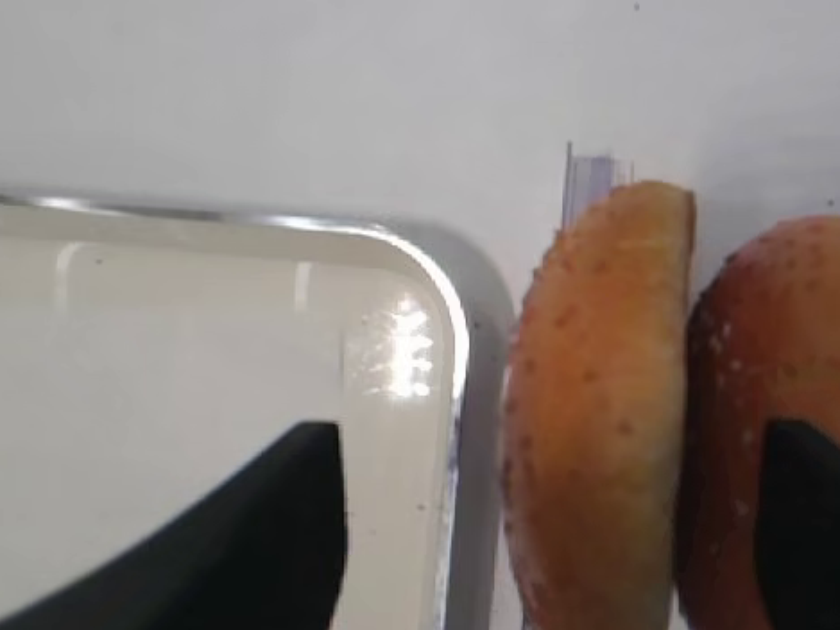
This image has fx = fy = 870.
Operator: Which side edge of the frame is the paler bun at [593, 396] closest to: right or left?
Options: right | left
Robot: right
Operator: Which word, right or left, makes 'the seeded bun at [812, 330] is not to the ___ of the gripper' false from the camera's view?
Options: left | right
Robot: right
Operator: To close the horizontal gap between the seeded bun at [812, 330] and the gripper by moving only the seeded bun at [812, 330], should it be shifted left or right?
Options: right | left
Robot: left
